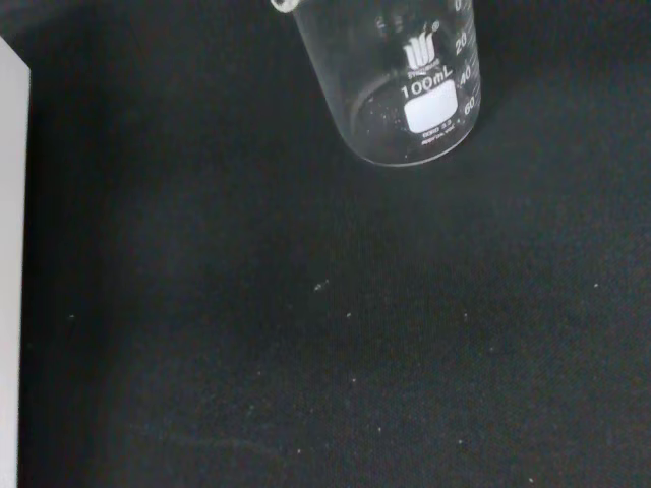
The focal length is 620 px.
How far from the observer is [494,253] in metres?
0.180

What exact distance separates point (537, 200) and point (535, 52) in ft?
0.213

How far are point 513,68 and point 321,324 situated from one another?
114 millimetres

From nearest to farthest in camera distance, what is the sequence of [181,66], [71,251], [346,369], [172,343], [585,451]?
[585,451] < [346,369] < [172,343] < [71,251] < [181,66]

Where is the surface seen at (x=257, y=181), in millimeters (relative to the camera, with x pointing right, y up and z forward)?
(-25, 23, 223)

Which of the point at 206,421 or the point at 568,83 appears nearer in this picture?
the point at 206,421

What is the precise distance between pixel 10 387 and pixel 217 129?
0.384 feet

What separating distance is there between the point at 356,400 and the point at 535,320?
5.2 centimetres

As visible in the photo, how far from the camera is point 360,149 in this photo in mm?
208

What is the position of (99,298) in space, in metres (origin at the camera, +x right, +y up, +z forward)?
(-0.078, -0.018, 0.213)

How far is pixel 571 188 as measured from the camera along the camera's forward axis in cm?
18.5

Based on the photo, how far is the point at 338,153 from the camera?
21.9 cm

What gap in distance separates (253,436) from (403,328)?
0.051 m

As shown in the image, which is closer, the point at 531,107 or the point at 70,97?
the point at 531,107

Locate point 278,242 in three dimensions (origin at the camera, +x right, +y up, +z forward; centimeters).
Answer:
(-1.7, 0.1, 20.5)

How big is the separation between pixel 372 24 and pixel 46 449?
15.3 centimetres

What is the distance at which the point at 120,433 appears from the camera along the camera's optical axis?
0.182m

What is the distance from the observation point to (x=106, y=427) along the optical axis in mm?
184

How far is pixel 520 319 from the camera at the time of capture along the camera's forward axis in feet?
0.547

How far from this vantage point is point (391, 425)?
16.1cm

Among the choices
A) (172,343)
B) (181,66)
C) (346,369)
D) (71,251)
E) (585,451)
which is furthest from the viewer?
(181,66)

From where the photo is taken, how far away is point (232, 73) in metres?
0.262
